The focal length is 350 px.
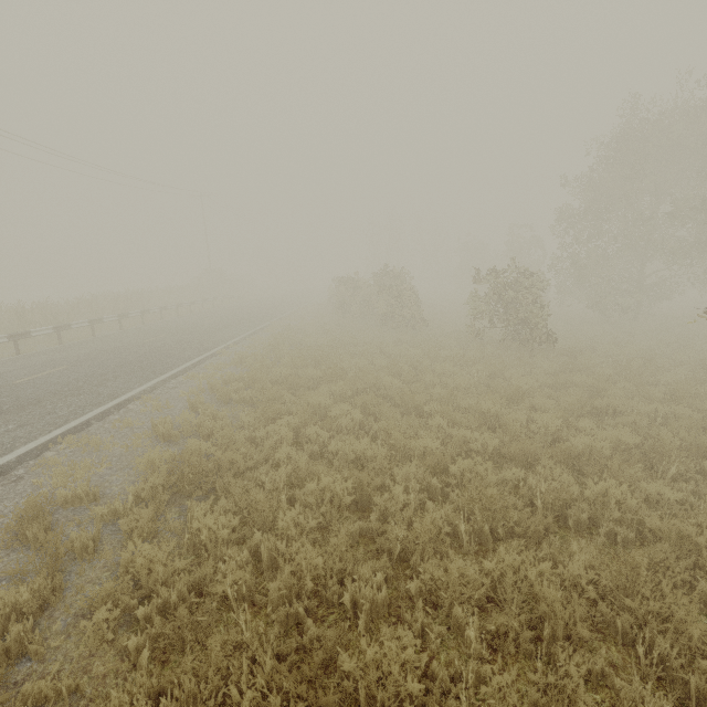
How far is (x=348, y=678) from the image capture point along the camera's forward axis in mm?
3078

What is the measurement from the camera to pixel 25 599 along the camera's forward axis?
11.5 ft

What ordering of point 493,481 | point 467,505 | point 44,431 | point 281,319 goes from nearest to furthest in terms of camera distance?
1. point 467,505
2. point 493,481
3. point 44,431
4. point 281,319

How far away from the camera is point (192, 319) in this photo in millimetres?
22562

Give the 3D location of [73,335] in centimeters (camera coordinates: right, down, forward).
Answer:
(-1469, -96, 1855)

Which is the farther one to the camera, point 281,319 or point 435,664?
point 281,319

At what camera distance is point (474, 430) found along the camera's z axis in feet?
24.3

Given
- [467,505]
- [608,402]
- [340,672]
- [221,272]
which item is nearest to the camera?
[340,672]

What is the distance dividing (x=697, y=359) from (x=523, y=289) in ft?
19.5

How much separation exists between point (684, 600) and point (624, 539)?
1738mm

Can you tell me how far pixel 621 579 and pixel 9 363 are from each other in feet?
56.4

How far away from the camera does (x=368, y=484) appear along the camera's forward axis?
18.1 feet

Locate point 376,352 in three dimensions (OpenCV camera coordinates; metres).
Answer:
(0.94, -0.02, 14.71)

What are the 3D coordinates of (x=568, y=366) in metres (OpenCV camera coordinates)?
(7.06, 0.42, 11.62)

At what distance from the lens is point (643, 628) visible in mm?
3361

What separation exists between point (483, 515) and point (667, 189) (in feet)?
77.5

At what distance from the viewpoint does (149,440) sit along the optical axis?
7070 mm

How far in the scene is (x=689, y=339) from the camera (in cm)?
1600

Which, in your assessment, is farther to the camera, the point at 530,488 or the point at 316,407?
the point at 316,407

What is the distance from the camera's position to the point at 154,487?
5070 mm

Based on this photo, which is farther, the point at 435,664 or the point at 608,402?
the point at 608,402

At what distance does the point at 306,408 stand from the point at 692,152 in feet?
72.4

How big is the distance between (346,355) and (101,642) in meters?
10.4
